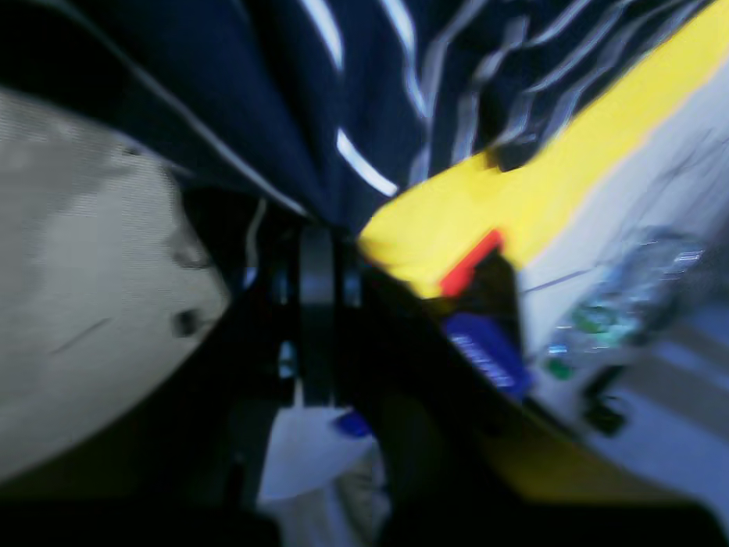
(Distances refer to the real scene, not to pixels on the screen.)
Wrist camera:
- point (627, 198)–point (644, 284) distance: 0.151 metres.
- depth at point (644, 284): 0.509 metres.
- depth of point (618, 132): 0.303 metres.
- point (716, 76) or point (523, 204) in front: Point (523, 204).
